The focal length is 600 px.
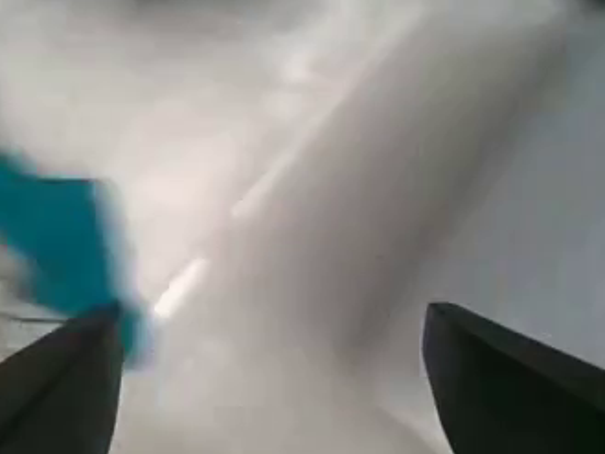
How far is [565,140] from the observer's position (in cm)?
39.4

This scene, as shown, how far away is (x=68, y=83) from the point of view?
0.316m

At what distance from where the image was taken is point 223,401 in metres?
0.346

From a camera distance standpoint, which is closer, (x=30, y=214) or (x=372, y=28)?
(x=30, y=214)

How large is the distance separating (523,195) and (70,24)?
28.4cm

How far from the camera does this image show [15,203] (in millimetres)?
298

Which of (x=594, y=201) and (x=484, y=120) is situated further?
(x=484, y=120)

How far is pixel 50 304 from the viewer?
30.3 cm

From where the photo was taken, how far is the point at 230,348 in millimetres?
351

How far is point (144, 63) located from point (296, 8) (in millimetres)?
110

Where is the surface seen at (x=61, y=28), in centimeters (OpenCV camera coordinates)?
(-13.3, -11.0, 31.5)

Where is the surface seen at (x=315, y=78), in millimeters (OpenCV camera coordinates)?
(6, -96, 391)

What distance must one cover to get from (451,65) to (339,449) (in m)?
0.277

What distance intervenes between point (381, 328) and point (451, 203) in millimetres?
108

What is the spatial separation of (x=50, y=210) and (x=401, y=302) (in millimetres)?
228

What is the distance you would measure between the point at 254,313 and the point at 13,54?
20.1cm

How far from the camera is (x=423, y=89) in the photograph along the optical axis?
433 mm

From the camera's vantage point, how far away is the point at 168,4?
1.133ft

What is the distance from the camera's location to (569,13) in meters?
0.505

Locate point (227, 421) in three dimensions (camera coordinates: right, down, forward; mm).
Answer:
(-45, 115, 347)
